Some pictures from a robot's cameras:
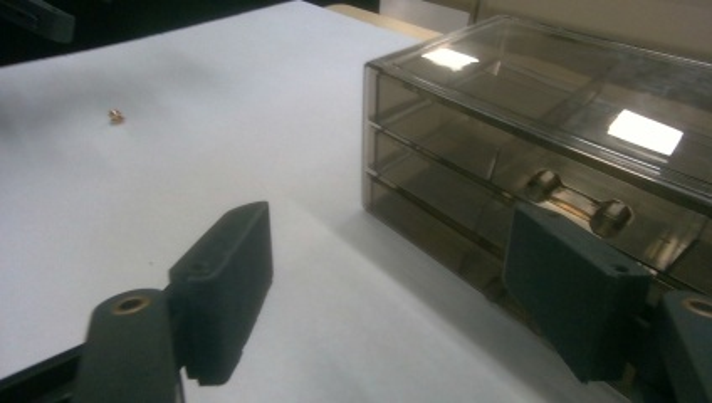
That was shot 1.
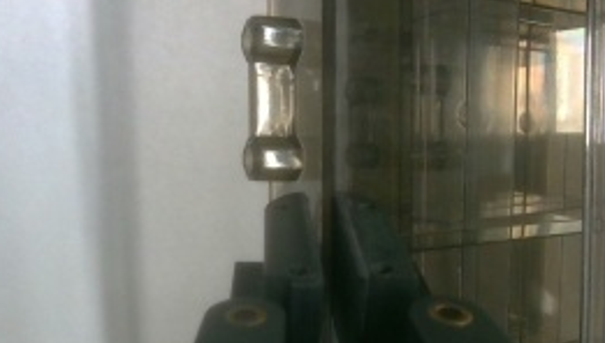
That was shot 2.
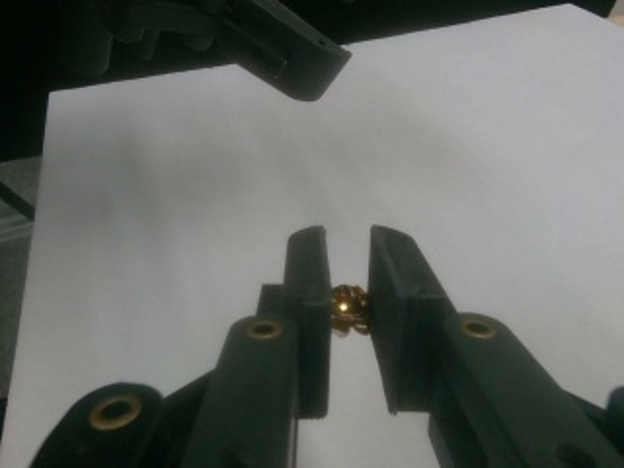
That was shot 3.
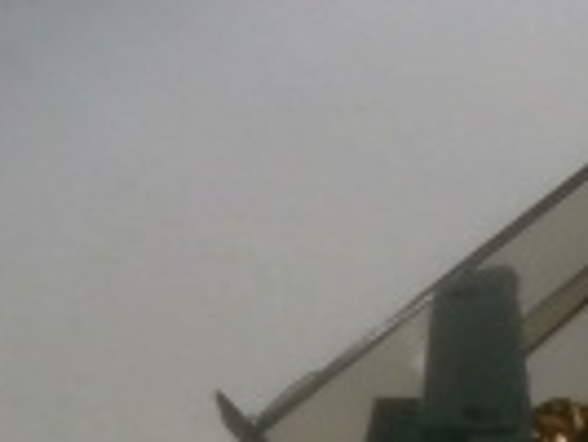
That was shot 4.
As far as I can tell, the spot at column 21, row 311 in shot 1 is 20.4 centimetres from the camera.
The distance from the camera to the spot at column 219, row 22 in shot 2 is 19.1 centimetres.
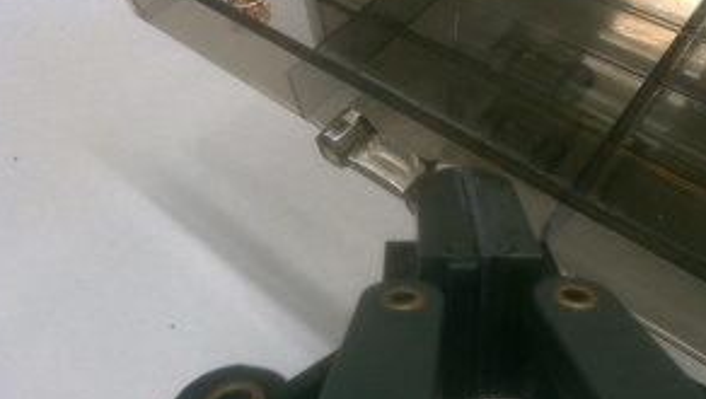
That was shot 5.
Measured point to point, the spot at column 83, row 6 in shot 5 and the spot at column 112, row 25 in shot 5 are 2.9 centimetres apart.
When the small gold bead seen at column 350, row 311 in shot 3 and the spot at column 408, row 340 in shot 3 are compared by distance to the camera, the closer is the spot at column 408, row 340 in shot 3.
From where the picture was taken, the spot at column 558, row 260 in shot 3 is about 20.9 centimetres away.
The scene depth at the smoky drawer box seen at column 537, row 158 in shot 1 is 14.7 centimetres.
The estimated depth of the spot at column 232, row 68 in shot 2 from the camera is 19.4 centimetres.
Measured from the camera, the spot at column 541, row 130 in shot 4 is 28.9 centimetres away.
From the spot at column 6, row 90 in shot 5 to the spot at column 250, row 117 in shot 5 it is 12.4 centimetres.
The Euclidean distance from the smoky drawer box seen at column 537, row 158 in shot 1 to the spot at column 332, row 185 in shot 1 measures 16.2 centimetres.
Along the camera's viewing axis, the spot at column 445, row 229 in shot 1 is 20.5 centimetres out.
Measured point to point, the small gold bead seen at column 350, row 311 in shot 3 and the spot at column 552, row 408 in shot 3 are 5.0 centimetres apart.
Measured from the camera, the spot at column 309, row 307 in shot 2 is 7.5 centimetres away.
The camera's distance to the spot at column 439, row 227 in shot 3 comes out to 22.6 centimetres.
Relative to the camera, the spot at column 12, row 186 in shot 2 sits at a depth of 15.6 centimetres.
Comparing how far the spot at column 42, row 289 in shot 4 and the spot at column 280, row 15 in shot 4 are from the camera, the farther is the spot at column 280, row 15 in shot 4.
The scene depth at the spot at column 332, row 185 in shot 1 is 28.0 centimetres.
